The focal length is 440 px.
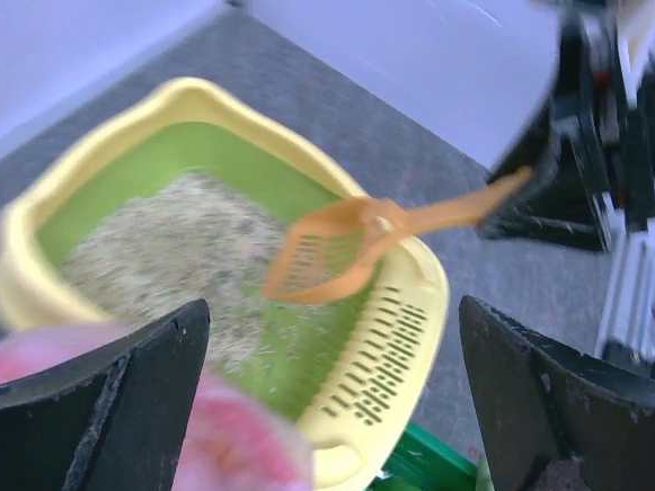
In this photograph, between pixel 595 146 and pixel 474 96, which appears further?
pixel 474 96

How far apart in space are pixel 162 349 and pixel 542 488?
3.61 inches

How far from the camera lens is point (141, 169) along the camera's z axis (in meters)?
0.464

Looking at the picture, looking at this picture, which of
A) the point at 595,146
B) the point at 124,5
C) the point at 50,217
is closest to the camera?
the point at 595,146

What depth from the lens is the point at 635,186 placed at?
0.208 m

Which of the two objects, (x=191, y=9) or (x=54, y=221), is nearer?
(x=54, y=221)

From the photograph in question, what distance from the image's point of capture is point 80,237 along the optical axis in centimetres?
42.9

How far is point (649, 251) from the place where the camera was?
68.1 cm

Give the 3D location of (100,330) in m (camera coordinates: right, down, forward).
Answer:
(-0.115, 0.043, 0.225)

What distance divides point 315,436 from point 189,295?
20.0 centimetres

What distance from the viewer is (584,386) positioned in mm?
71

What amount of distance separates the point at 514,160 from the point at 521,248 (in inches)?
14.22

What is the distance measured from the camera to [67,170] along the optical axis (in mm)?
336

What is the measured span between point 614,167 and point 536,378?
16.3 centimetres

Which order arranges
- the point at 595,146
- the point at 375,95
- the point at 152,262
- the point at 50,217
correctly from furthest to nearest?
the point at 375,95 → the point at 152,262 → the point at 50,217 → the point at 595,146

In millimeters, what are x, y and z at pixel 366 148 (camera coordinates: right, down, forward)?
(56, -138, 630)

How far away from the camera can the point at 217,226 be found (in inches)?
19.49

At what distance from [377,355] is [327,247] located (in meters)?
0.106

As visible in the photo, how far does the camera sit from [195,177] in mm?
519

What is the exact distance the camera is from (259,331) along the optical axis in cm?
45.7

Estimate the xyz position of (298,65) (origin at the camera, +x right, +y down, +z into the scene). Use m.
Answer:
(-0.044, -0.273, 0.675)

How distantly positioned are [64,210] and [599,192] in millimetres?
404

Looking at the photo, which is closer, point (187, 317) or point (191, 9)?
point (187, 317)
